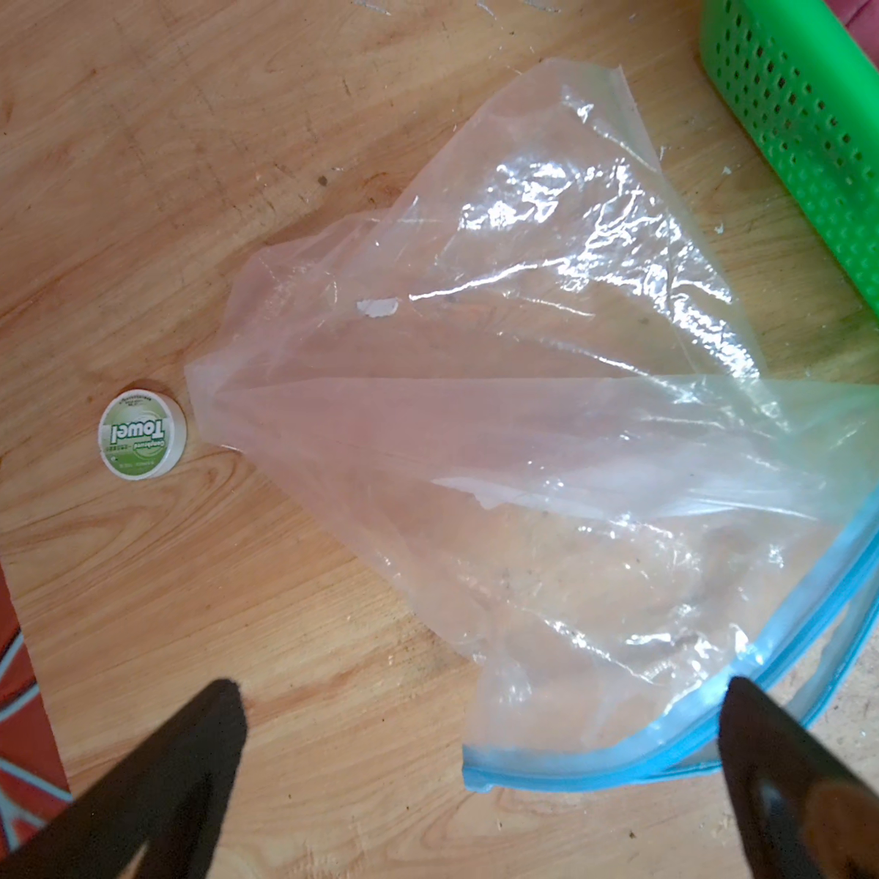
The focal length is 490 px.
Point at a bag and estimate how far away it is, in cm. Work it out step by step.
Pixel: (482, 368)
Edges: (408, 187), (810, 719)
Apparent span = sqrt((810 - 408)^2 + (719 - 187)^2) = 667 px
Real span: about 31.2 cm
Distance = focal length * real span / apparent span = 490 * 31.2 / 667 = 22.9 cm
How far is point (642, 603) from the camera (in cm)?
23.7
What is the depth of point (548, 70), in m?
0.259
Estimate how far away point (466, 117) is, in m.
0.263
